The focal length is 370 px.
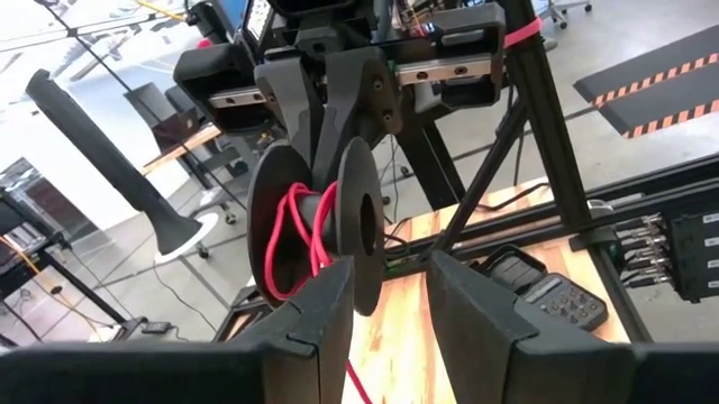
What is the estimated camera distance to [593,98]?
231.1 cm

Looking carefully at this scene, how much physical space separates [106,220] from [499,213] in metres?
5.094

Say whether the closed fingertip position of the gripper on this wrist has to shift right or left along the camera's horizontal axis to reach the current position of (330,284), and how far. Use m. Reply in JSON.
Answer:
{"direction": "left", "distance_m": 0.017}

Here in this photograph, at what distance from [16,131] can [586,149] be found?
5.198 m

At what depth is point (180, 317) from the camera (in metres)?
2.775

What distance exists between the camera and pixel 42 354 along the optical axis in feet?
0.111

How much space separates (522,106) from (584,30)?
12.231 ft

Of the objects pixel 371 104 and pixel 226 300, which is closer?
pixel 371 104

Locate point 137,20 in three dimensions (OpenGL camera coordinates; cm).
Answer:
(-250.2, 205.9, -400.4)

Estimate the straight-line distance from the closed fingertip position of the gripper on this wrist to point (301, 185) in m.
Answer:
0.070

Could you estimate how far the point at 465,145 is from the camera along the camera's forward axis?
274.1 cm

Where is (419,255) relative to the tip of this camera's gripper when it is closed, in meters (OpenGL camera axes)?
(0.096, -0.073, -0.567)

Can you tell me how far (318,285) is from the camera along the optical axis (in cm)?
7.9

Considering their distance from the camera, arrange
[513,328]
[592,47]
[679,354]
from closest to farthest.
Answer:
[679,354] → [513,328] → [592,47]

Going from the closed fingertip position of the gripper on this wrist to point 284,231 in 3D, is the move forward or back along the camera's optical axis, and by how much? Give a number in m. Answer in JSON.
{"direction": "forward", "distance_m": 0.042}

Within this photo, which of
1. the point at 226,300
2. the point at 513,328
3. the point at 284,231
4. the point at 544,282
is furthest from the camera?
the point at 226,300

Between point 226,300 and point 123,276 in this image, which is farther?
point 123,276

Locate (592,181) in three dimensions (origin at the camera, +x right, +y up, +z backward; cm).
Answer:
(108.5, 11.4, -170.1)

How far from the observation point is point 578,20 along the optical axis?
3.675m

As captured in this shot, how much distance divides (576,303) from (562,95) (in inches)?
99.83

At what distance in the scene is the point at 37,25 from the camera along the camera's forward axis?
3.437 m

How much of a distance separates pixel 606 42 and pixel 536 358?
370.1 cm

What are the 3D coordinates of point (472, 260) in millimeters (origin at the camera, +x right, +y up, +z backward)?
(187, -95, -619)

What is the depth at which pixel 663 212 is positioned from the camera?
20.19 inches

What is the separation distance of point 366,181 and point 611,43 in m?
3.522

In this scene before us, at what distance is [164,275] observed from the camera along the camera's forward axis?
142.52 inches

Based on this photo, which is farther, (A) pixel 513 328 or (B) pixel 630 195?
(B) pixel 630 195
